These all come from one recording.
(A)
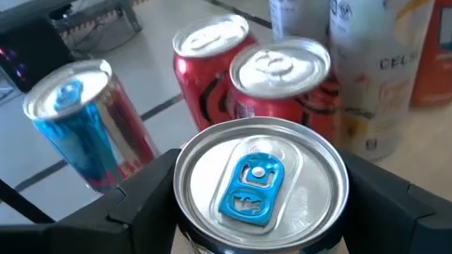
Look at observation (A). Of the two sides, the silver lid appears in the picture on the right.
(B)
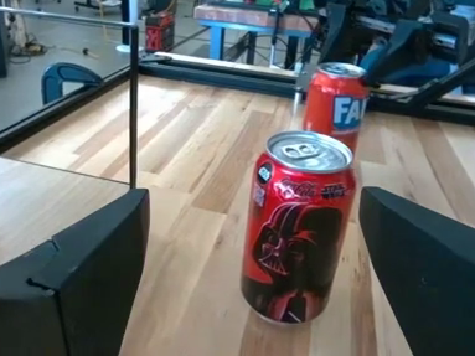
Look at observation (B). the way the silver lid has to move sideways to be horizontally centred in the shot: left.
